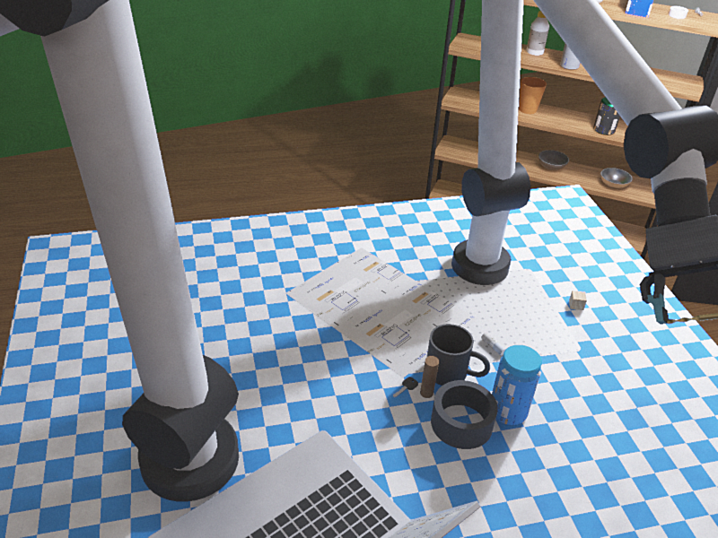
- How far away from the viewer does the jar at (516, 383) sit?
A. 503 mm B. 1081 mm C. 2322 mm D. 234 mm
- B. 1081 mm
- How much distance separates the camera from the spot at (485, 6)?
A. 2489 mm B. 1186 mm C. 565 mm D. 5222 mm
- B. 1186 mm
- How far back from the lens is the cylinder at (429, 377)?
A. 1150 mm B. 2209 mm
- A. 1150 mm
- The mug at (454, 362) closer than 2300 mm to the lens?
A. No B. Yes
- B. Yes
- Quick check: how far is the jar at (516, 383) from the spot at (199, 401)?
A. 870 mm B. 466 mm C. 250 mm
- B. 466 mm
